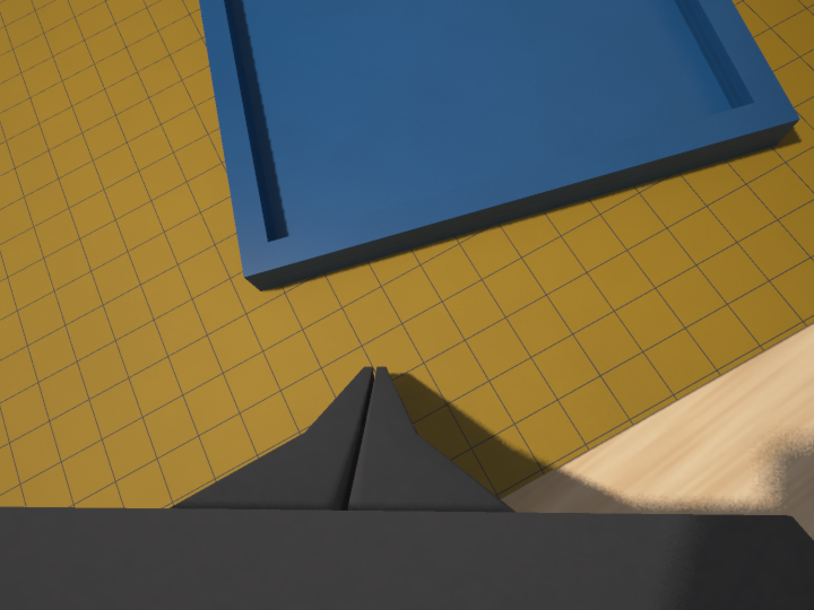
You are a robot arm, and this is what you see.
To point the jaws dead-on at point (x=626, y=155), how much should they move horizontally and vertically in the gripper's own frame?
6.4 cm right; 5.0 cm up

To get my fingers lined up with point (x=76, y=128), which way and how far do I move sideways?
10.2 cm left

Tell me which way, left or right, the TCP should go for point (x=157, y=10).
left

